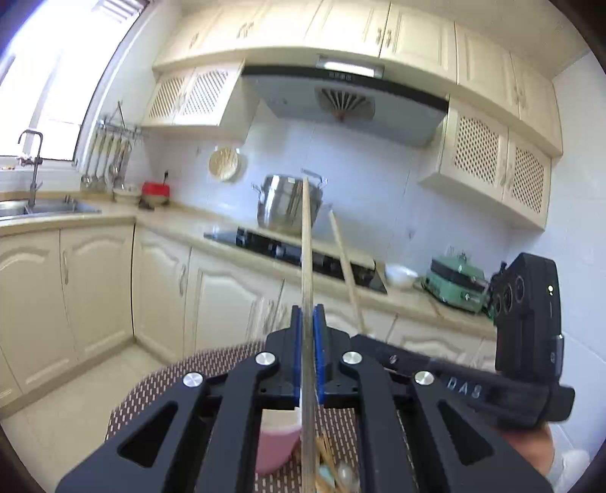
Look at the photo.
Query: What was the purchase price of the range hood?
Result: The photo cannot show its price.
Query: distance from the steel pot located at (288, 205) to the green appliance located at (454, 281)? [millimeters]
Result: 774 mm.
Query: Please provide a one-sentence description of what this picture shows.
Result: The picture shows a kitchen with cream cabinets, a cooktop beneath a range hood, and a black gripper in the foreground holding a long, slender stick.
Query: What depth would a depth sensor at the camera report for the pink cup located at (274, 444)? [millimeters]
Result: 164 mm.
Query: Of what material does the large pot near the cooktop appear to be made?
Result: It appears to be made of shiny metal, probably stainless steel.
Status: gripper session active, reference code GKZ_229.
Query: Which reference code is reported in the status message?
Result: GKZ_229
